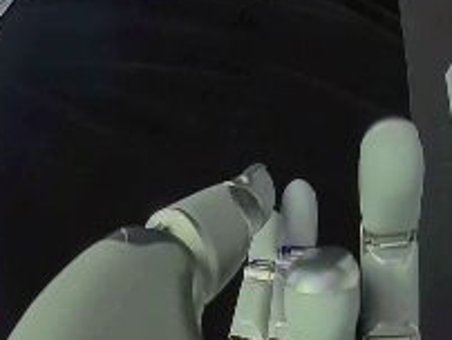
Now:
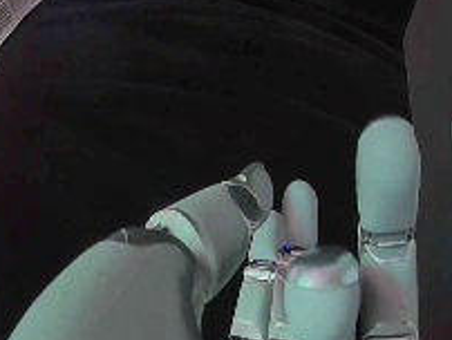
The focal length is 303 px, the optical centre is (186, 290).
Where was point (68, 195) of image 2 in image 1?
[68, 169]
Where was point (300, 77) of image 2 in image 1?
[297, 41]
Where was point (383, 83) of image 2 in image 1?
[380, 48]
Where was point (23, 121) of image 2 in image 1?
[20, 100]
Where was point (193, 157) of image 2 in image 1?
[192, 124]
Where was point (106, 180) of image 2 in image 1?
[105, 151]
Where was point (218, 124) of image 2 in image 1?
[215, 90]
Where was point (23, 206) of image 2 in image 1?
[24, 183]
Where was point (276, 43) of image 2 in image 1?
[271, 9]
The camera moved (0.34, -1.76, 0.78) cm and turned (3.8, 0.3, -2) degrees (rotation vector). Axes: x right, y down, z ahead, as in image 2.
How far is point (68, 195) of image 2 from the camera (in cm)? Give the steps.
Same point in image 1: (68, 169)
Lens distortion: too large to triangulate
Estimated depth ~ 72.4 cm
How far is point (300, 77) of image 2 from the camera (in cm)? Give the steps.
Same point in image 1: (297, 41)
Lens distortion: too large to triangulate
Estimated depth ~ 69.2 cm
